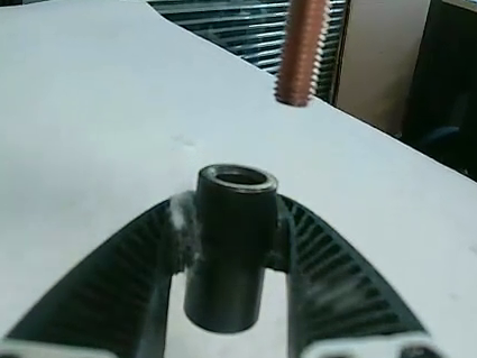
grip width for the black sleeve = 0.02 meters
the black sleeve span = 0.04 meters
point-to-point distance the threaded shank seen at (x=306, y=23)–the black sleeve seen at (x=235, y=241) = 0.05 meters
